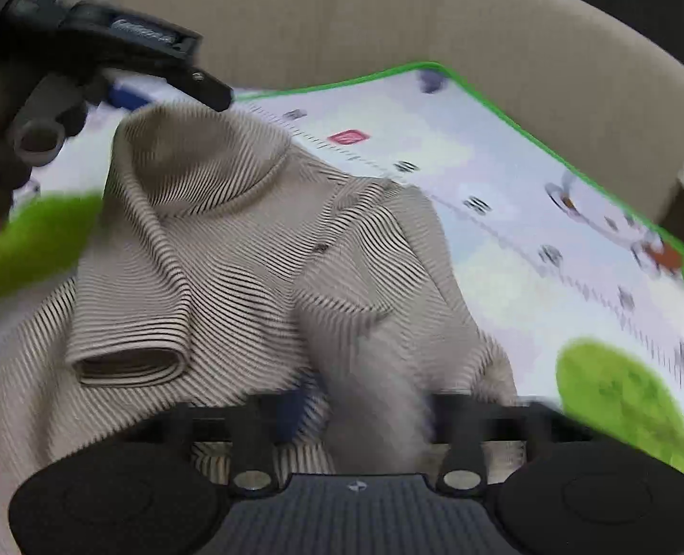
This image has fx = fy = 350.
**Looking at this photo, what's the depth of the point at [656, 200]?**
Approx. 45.2 cm.

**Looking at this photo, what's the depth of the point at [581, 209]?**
Approx. 42.5 cm.

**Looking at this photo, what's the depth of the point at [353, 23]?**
Approx. 50.8 cm.

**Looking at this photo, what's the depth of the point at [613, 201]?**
Approx. 43.7 cm.

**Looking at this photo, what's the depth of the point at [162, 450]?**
Approx. 5.9 cm.

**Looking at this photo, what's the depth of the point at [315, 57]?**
Approx. 56.6 cm.

